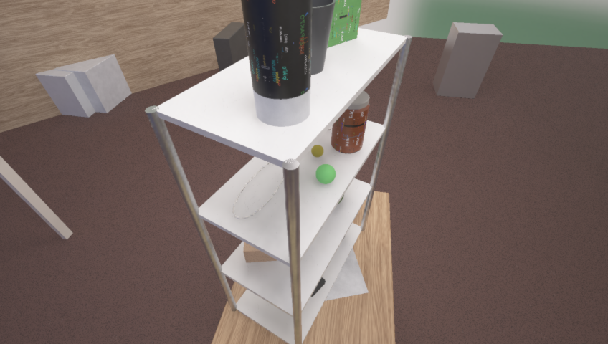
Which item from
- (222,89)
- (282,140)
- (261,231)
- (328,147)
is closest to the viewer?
(282,140)

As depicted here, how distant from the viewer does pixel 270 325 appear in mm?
849

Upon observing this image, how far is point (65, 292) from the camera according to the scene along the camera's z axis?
1.62 metres

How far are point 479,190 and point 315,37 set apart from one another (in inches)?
86.61

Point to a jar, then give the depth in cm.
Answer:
[351, 126], 63.7 cm

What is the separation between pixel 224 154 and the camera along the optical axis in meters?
2.49

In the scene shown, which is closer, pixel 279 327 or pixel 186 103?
pixel 186 103

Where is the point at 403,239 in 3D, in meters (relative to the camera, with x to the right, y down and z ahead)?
(0.642, 0.433, 1.875)

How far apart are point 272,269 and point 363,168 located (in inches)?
69.03

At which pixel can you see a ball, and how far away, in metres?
[325, 173], 0.596 metres

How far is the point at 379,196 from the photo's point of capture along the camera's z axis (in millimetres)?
1230

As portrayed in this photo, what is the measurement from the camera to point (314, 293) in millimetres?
910

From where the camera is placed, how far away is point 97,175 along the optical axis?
90.69 inches

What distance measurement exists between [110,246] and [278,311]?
1.49 meters

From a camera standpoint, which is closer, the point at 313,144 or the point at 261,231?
the point at 313,144

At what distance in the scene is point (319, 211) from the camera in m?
0.57

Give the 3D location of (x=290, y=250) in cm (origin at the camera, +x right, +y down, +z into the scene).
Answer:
(-2.1, 11.9, 43.8)

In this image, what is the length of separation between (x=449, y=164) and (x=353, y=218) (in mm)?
1886

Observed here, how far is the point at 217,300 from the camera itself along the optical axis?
1.59m
